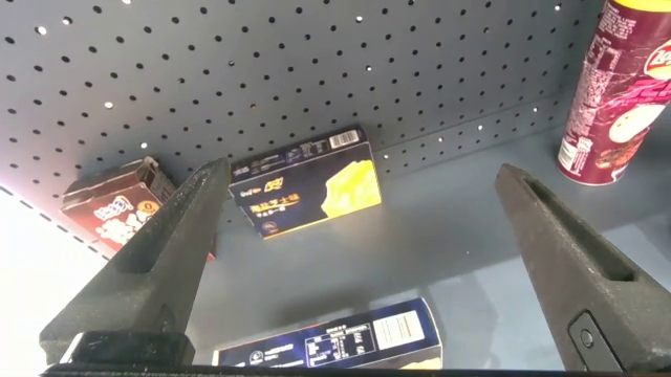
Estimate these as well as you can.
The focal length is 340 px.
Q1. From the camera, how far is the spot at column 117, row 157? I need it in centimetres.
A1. 36.7 centimetres.

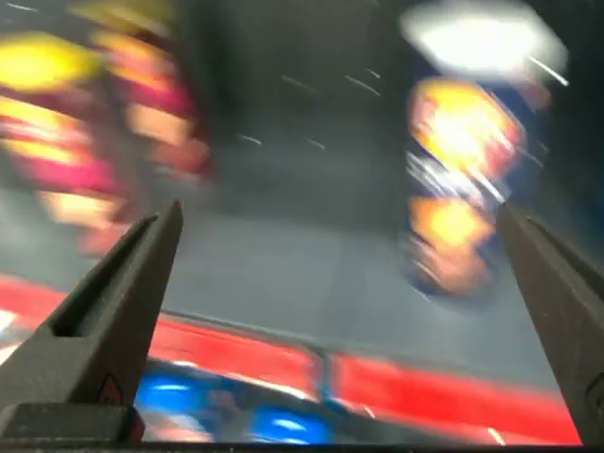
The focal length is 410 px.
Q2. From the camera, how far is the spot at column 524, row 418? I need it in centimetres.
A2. 27.3 centimetres.

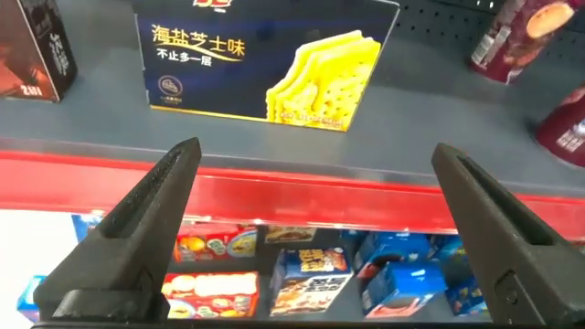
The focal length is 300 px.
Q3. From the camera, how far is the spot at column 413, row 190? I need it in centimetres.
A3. 24.2 centimetres.

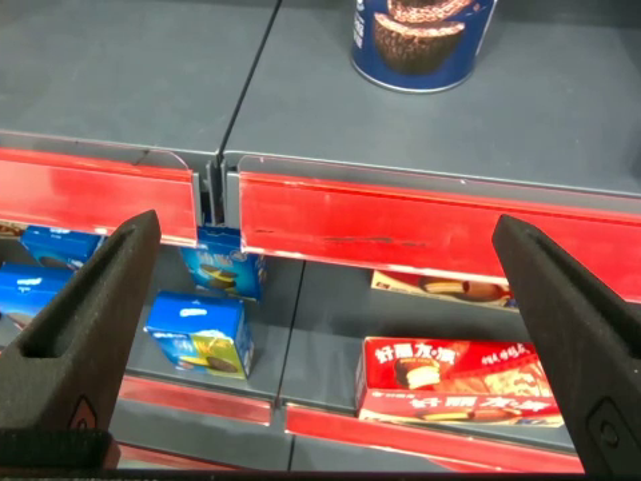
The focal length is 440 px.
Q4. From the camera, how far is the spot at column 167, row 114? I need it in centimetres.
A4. 21.3 centimetres.

